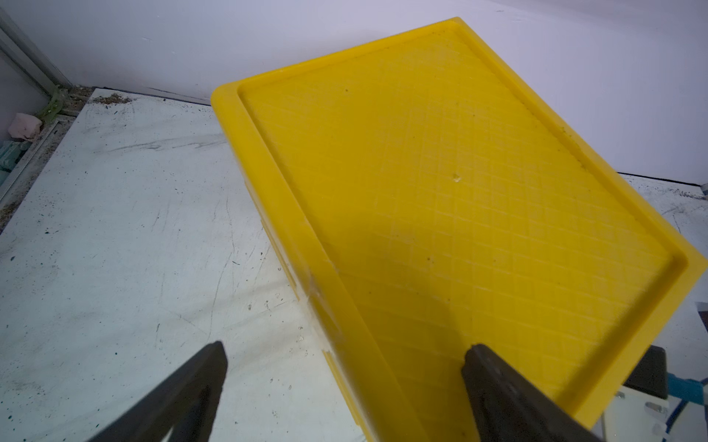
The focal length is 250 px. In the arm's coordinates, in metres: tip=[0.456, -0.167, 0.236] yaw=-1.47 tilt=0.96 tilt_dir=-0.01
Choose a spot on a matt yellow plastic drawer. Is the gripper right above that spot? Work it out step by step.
Matt yellow plastic drawer: pixel (455, 227)
Going straight down, the gripper lands at: (348, 358)
Offset right in the picture ≈ 0.051 m
Offset up in the picture ≈ 0.051 m
Picture right, in the arm's axes = (cos(yaw), sin(yaw)) = (cos(-1.47), sin(-1.47)) = (0.101, -0.995)
Picture up, in the arm's axes = (-sin(yaw), cos(yaw)) = (0.995, 0.101)
Move = offset right × picture right + offset up × picture up = 0.051 × (0.101, -0.995) + 0.051 × (0.995, 0.101) = (0.056, -0.046) m
New position = tip + move = (0.456, -0.167) + (0.056, -0.046) = (0.512, -0.213) m
Length of the move = √(0.056² + (-0.046)²) = 0.072 m
Lined up (within 0.02 m)? 0.072 ≥ 0.02, so no
